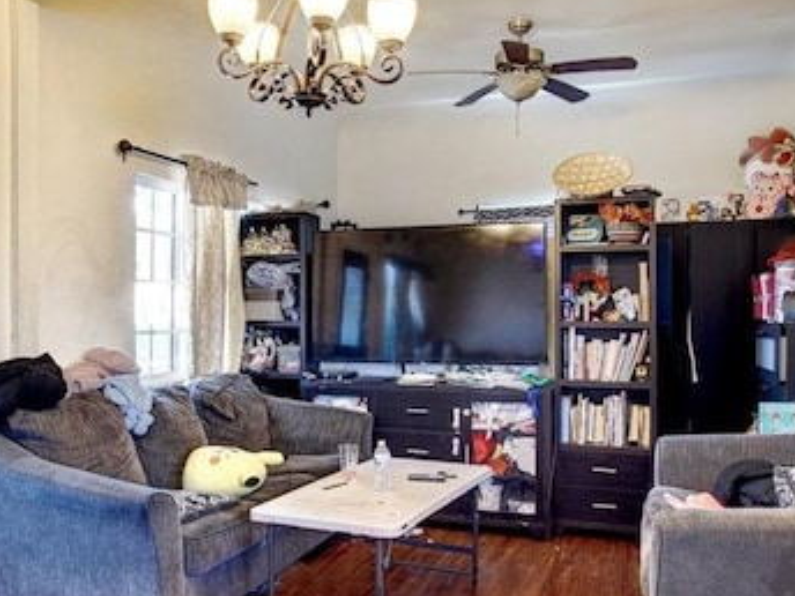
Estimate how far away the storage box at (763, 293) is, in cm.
452.0
